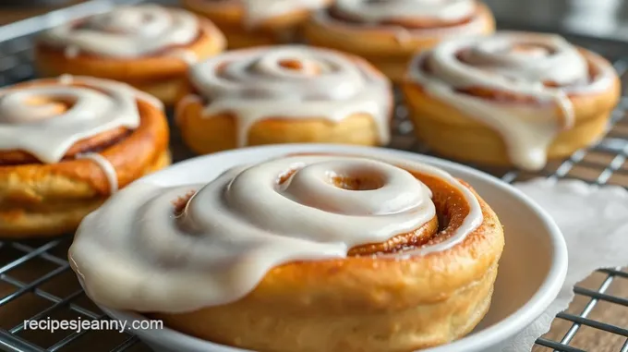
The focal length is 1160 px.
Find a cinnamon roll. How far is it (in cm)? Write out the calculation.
Location: (511, 99)
Edge pixels: (407, 99), (618, 97)
Size in the image = sqrt((618 - 407)**2 + (99 - 97)**2) = 211 px
Physical size ~ 9.5 cm
Distance from the camera = focal length * physical size / size in the image = 1160 * 9.5 / 211 = 52.2 cm
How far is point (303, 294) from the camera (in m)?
0.347
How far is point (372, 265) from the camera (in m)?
0.350
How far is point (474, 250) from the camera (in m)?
0.361
